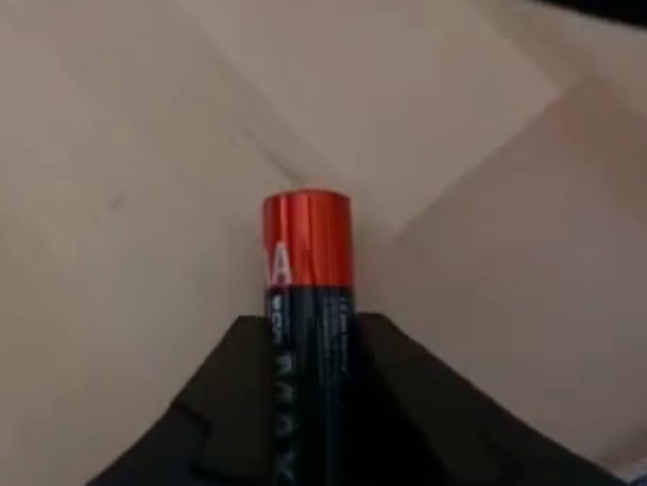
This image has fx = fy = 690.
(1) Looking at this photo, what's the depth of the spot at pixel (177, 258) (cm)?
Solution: 11 cm.
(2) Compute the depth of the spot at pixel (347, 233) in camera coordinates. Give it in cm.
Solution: 10 cm.
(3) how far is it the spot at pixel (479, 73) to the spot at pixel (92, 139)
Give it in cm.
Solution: 7 cm.
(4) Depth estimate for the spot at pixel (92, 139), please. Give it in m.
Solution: 0.11 m.
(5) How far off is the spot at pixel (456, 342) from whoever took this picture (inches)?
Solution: 4 in.
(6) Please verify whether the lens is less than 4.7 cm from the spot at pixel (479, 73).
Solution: No.
